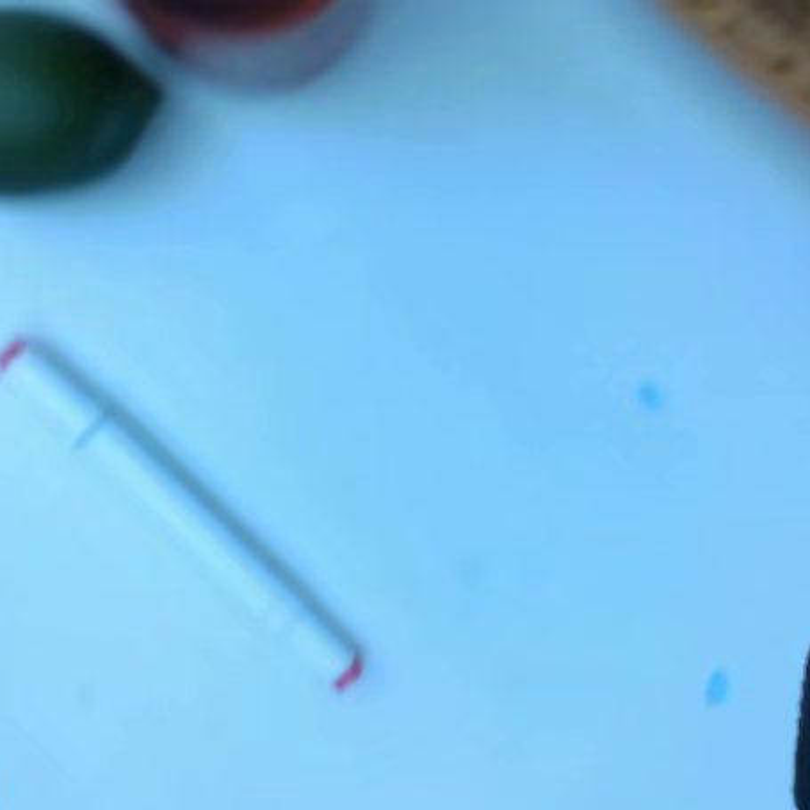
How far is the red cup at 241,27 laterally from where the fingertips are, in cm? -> Maybe 3.2 centimeters left.
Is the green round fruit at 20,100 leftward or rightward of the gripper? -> I'm going with left.
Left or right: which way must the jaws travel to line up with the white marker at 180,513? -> Left, no doubt.
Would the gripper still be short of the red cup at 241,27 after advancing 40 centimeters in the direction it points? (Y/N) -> N.
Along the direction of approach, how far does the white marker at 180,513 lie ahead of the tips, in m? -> I'd say 0.210 meters.
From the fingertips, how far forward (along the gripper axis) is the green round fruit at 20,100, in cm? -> Close to 20.5 centimeters.
